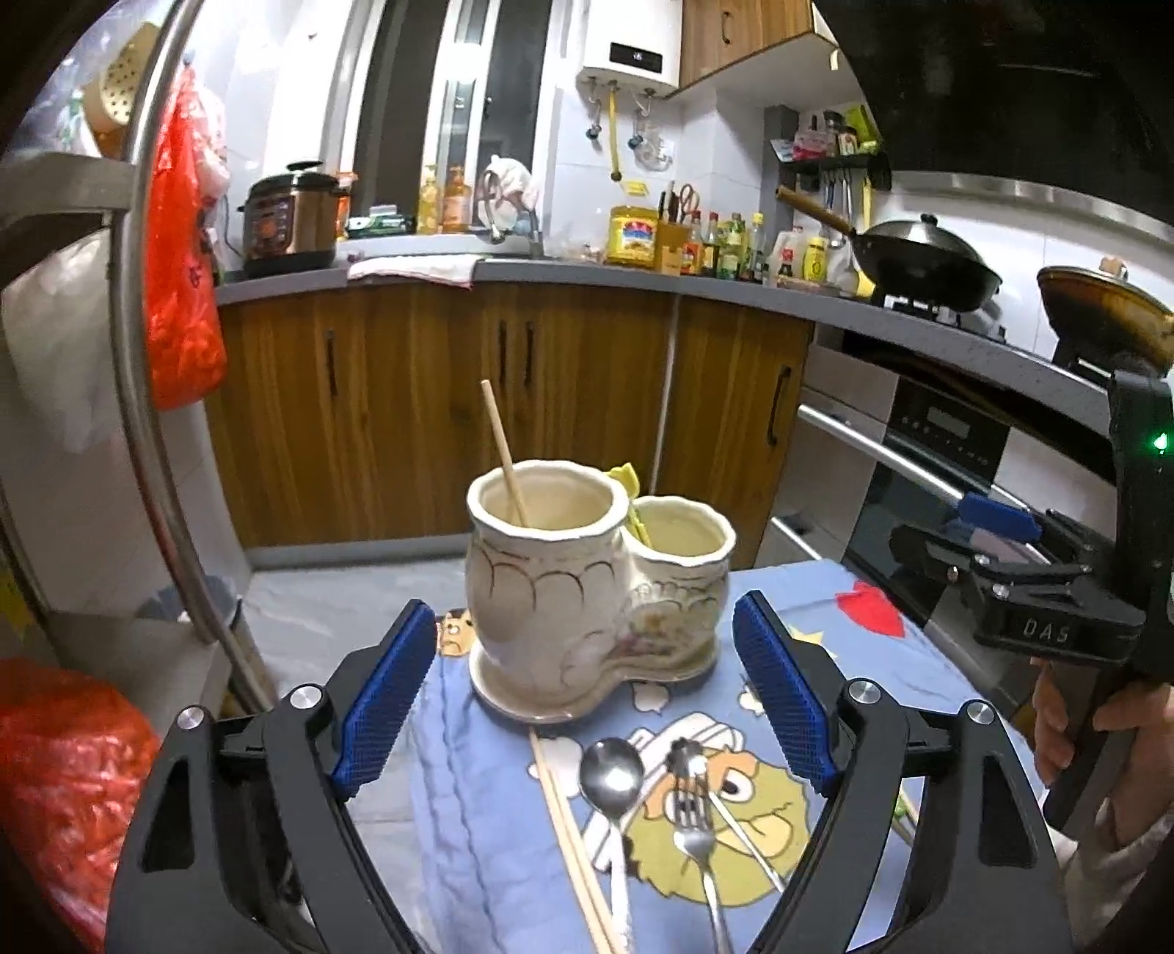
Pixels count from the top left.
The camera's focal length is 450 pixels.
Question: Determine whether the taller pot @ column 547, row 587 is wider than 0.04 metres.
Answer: yes

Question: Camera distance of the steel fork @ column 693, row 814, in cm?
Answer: 21.1 centimetres

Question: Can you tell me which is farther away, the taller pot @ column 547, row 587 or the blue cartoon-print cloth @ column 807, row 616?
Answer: the blue cartoon-print cloth

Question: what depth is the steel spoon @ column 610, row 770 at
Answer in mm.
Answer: 230 millimetres

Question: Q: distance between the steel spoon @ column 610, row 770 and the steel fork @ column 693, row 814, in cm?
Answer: 5.9 centimetres

